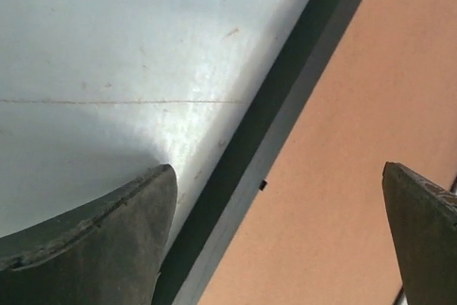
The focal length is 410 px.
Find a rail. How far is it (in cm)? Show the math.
Pixel: (319, 37)
Endpoints: (250, 105), (292, 128)
Span in the image = √((292 - 250)² + (128 - 105)²) = 48 px
True span ≈ 2.1 cm
Distance = focal length · true span / span in the image = 410 · 2.1 / 48 = 17.9 cm
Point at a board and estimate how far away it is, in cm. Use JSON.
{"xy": [403, 84], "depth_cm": 26.6}
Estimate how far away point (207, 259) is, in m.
0.165
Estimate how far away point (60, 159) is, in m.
0.120
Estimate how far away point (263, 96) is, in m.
0.169
